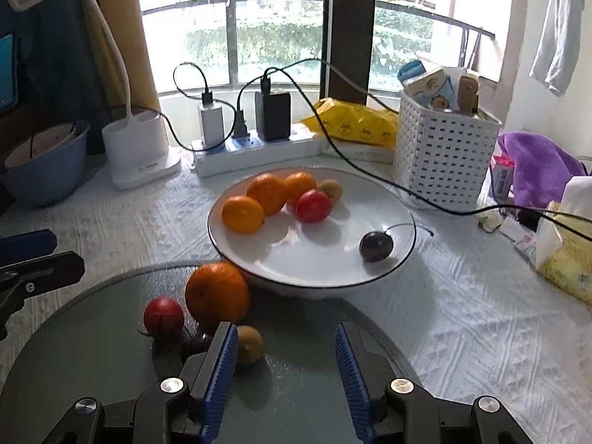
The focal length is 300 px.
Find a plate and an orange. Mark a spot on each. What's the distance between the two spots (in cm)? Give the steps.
Plate: pixel (338, 267), depth ≈ 23.5 cm
Orange: pixel (218, 291), depth ≈ 17.9 cm
Offset in the image plane ≈ 8.4 cm
Depth offset = 23.5 - 17.9 = 5.6 cm
Distance = √(offset in the image plane² + depth offset²) = √(8.4² + 5.6²) = 10.1 cm
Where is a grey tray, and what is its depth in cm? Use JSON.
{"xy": [291, 419], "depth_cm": 15.3}
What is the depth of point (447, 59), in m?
1.516
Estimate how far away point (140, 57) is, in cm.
31.6
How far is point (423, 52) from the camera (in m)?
1.542
